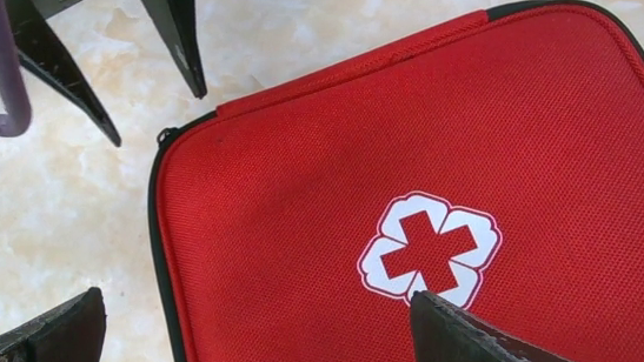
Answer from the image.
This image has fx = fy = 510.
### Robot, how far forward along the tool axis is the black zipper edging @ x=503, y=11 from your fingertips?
Around 18.5 cm forward.

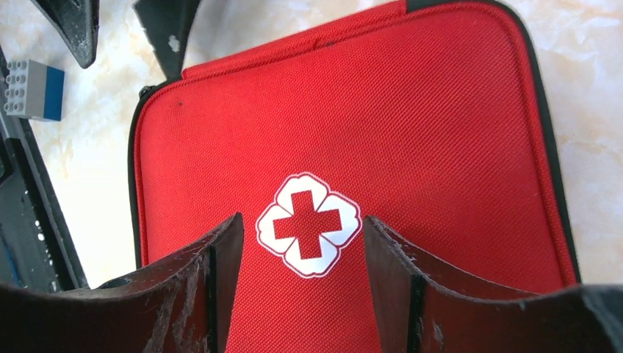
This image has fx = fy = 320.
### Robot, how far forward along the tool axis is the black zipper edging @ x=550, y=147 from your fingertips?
Around 2.9 cm forward.

